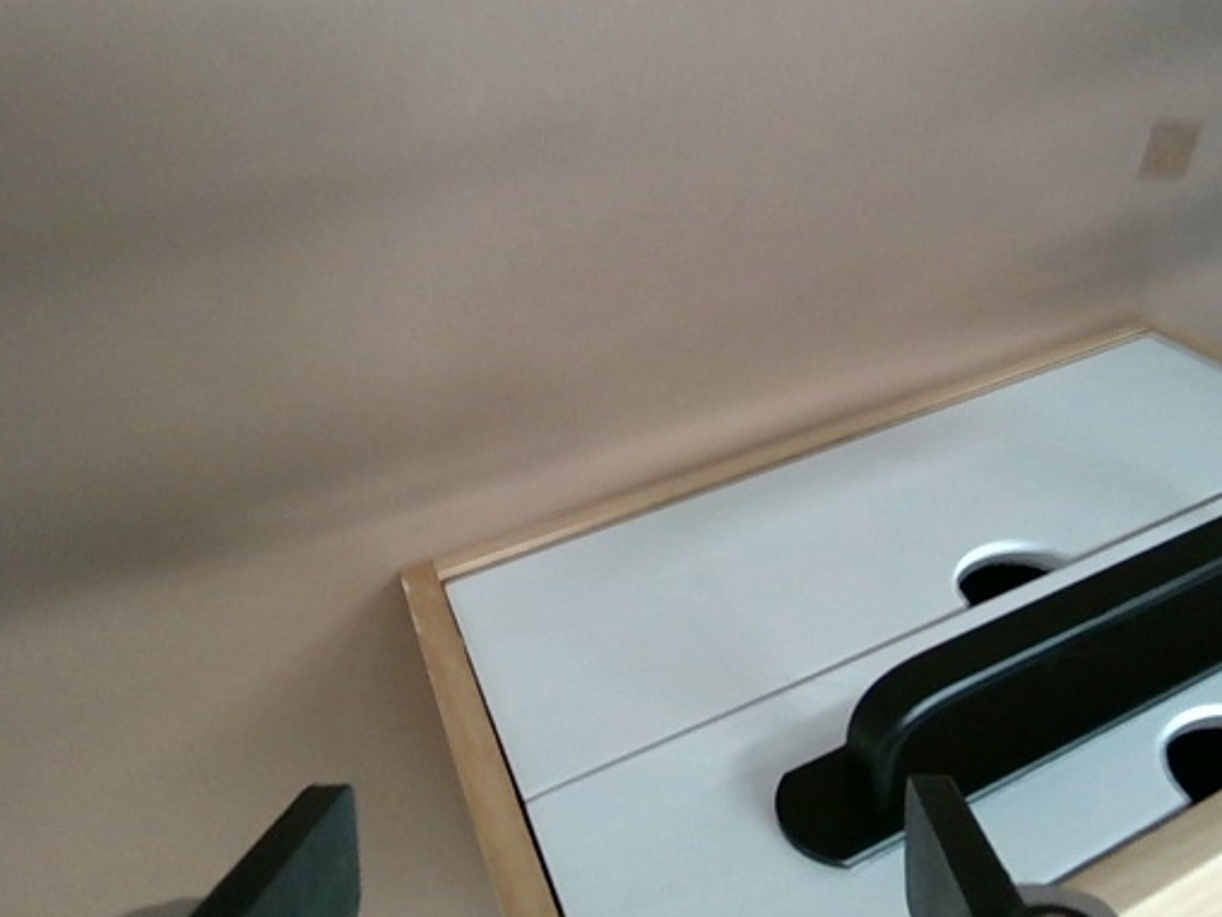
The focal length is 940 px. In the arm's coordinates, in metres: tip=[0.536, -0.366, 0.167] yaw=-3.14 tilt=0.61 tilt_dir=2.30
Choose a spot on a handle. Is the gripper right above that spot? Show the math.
Handle: pixel (1098, 665)
Where the gripper would land: (430, 389)
Gap right in the image ≈ 0.148 m
Gap up in the image ≈ -0.052 m
Image right, in the arm's axes = (cos(yaw), sin(yaw)) = (cos(-3.14), sin(-3.14)) = (-1.000, -0.002)
Image up, in the arm's axes = (-sin(yaw), cos(yaw)) = (0.002, -1.000)
Move = gap right × image right + gap up × image up = 0.148 × (-1.000, -0.002) + (-0.052) × (0.002, -1.000) = (-0.148, 0.052) m
New position = tip + move = (0.536, -0.366) + (-0.148, 0.052) = (0.388, -0.314) m
Length of the move = √((-0.148)² + 0.052²) = 0.157 m
Lined up (within 0.02 m)? 0.157 ≥ 0.02, so no
